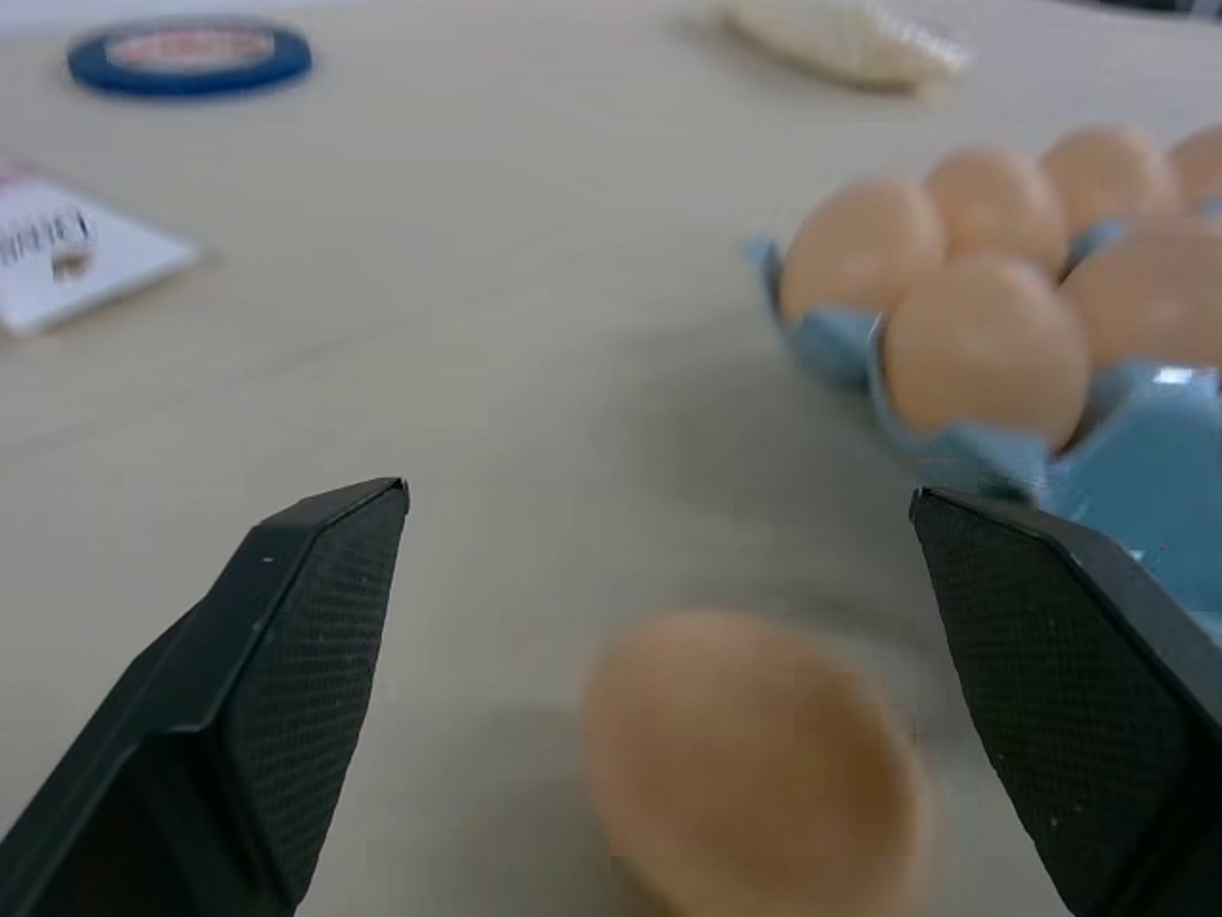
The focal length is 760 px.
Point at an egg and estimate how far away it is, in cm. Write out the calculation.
Location: (986, 348)
Edge pixels: (883, 335), (1089, 359)
Span in pixels = √((1089 − 883)² + (359 − 335)²) = 207 px
Physical span ≈ 4.1 cm
Distance = focal length × physical span ÷ span in pixels = 760 × 4.1 ÷ 207 = 15.1 cm
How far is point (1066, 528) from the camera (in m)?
0.08
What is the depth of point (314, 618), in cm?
7.1
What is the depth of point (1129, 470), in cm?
14.5
